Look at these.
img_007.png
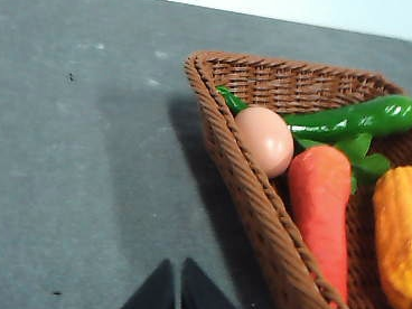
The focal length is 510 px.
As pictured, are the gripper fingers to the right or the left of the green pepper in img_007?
left
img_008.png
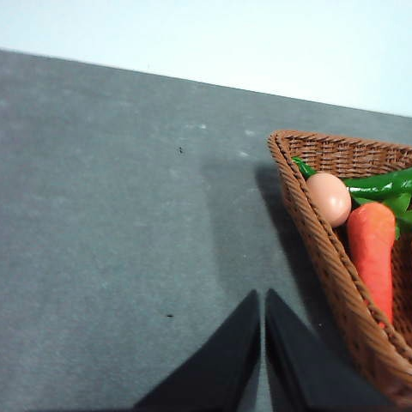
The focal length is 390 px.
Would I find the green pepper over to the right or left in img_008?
right
